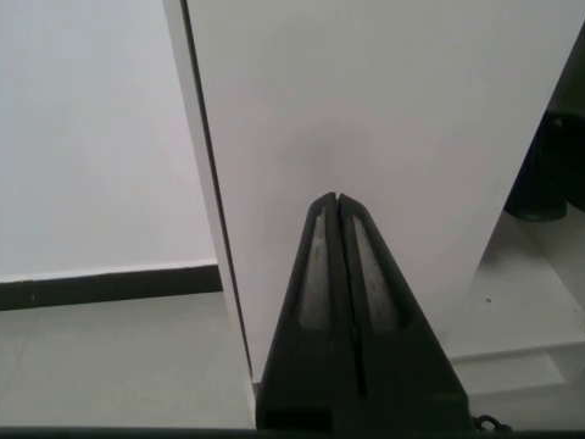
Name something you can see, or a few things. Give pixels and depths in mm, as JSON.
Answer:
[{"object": "black slippers", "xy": [575, 183], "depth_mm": 441}]

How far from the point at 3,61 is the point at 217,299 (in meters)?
0.495

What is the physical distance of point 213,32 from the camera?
23.1cm

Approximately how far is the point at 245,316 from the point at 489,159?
0.866ft

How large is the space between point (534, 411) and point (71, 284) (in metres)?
0.824

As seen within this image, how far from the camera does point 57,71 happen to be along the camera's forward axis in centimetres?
51.4

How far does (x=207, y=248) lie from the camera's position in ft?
2.380

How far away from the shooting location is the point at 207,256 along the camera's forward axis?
739 millimetres

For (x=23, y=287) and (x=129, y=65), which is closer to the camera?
(x=129, y=65)

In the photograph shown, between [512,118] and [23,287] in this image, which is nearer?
[512,118]

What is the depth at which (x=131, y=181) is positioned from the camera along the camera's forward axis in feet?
2.053

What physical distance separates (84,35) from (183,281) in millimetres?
437

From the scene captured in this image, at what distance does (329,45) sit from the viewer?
0.244m

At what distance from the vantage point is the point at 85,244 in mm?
698

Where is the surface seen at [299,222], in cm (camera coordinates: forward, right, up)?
(33.0, 0.6, -0.3)

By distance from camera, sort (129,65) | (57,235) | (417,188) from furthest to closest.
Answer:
1. (57,235)
2. (129,65)
3. (417,188)

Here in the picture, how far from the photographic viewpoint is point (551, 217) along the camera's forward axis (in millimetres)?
405

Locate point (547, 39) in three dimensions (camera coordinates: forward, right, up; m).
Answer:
(0.256, 0.167, 0.118)
